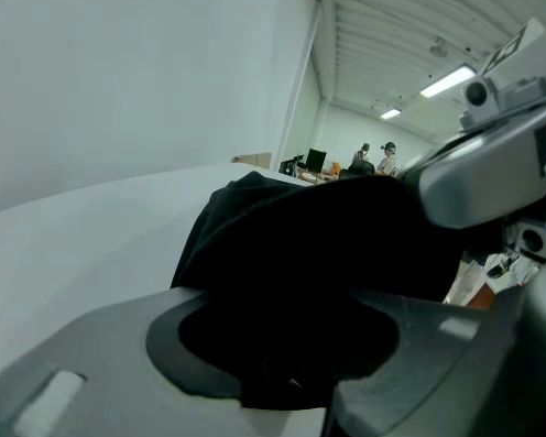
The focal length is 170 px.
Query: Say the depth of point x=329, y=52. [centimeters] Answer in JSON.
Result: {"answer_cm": 175.5}
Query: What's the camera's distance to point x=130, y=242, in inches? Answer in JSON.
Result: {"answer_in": 6.4}
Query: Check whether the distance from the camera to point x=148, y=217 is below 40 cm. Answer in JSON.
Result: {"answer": true}
